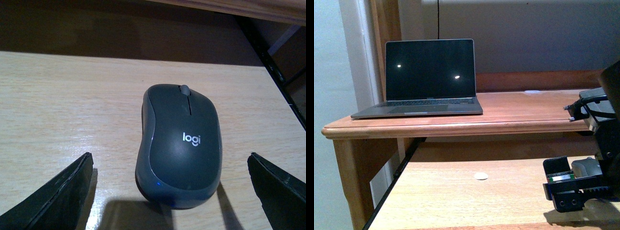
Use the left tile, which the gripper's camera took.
> Q: how far are the fingertips from the mouse near [179, 144]?
1.3 cm.
